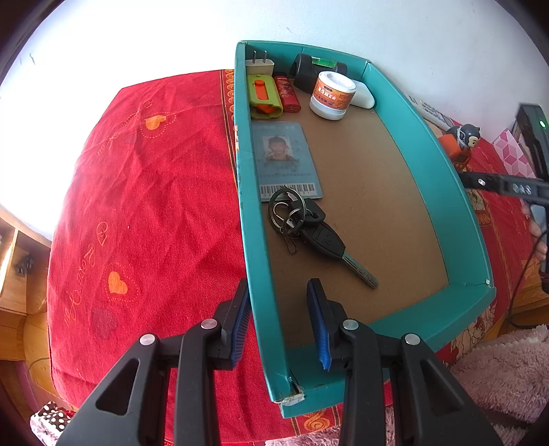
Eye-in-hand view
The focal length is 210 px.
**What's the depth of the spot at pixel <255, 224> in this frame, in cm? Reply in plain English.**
10.5 cm, roughly.

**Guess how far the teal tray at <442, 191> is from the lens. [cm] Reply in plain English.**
The depth is 16.5 cm.

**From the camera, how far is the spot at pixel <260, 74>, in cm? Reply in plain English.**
Estimated at 21.1 cm.

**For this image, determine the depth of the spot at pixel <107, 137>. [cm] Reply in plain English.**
Maybe 17.4 cm.

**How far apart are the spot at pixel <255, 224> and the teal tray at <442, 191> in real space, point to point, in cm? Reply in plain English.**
Roughly 19.7 cm.

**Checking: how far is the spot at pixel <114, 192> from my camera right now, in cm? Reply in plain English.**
14.9 cm or so.

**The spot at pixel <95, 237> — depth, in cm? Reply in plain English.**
It's 13.2 cm away.

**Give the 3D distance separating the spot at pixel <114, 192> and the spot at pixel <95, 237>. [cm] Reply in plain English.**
My estimate is 4.5 cm.

